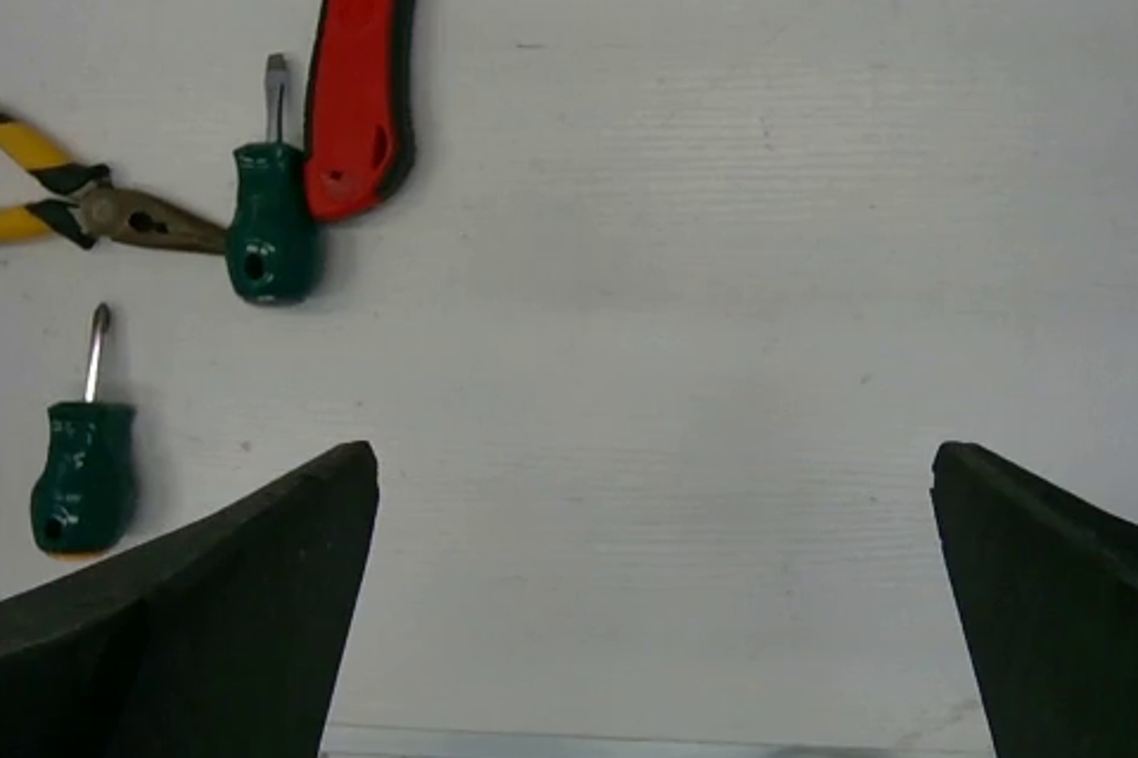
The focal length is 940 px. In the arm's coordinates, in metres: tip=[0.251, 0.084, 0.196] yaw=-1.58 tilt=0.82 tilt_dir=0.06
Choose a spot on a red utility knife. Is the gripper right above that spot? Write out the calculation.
Red utility knife: at (361, 55)
Going straight down, the gripper lands at: (693, 369)
Error right in the picture ≈ -0.118 m
Error up in the picture ≈ 0.116 m
Picture right, in the arm's axes = (cos(yaw), sin(yaw)) = (cos(-1.58), sin(-1.58)) = (-0.009, -1.000)
Picture up, in the arm's axes = (-sin(yaw), cos(yaw)) = (1.000, -0.009)
Move = error right × picture right + error up × picture up = -0.118 × (-0.009, -1.000) + 0.116 × (1.000, -0.009) = (0.117, 0.117) m
Goal = tip + move = (0.251, 0.084) + (0.117, 0.117) = (0.368, 0.201) m
Length of the move = √(0.117² + 0.117²) = 0.165 m
Lined up (within 0.02 m)? 0.165 ≥ 0.02, so no
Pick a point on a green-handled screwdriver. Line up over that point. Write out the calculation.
Green-handled screwdriver: at (273, 235)
Going straight down, the gripper lands at: (693, 369)
Error right in the picture ≈ -0.148 m
Error up in the picture ≈ 0.051 m
Picture right, in the arm's axes = (cos(yaw), sin(yaw)) = (cos(-1.58), sin(-1.58)) = (-0.009, -1.000)
Picture up, in the arm's axes = (-sin(yaw), cos(yaw)) = (1.000, -0.009)
Move = error right × picture right + error up × picture up = -0.148 × (-0.009, -1.000) + 0.051 × (1.000, -0.009) = (0.052, 0.148) m
Goal = tip + move = (0.251, 0.084) + (0.052, 0.148) = (0.303, 0.232) m
Length of the move = √(0.052² + 0.148²) = 0.157 m
Lined up before moving (within 0.02 m)? 0.157 ≥ 0.02, so no
